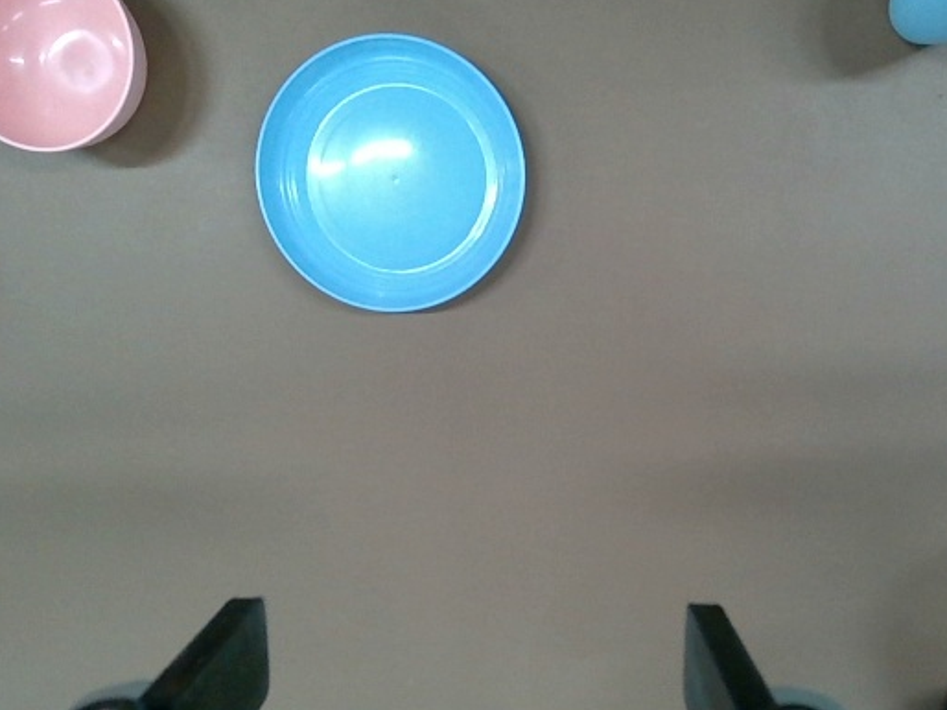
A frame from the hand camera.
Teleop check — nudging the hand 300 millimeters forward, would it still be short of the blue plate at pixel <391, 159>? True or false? true
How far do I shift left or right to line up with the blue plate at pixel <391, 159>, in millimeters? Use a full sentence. Laterally, the blue plate at pixel <391, 159> lies away from the gripper tips by 90 millimeters to the left.
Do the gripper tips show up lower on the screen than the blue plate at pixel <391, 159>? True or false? True.
